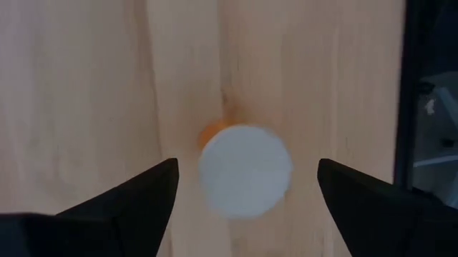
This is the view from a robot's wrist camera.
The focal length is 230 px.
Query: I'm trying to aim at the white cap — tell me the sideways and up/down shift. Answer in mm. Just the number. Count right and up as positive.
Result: -3, -9
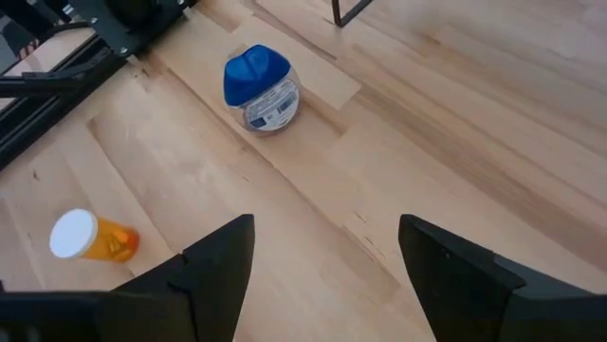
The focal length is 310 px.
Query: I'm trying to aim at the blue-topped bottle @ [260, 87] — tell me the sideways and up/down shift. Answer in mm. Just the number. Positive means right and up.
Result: -47, +30
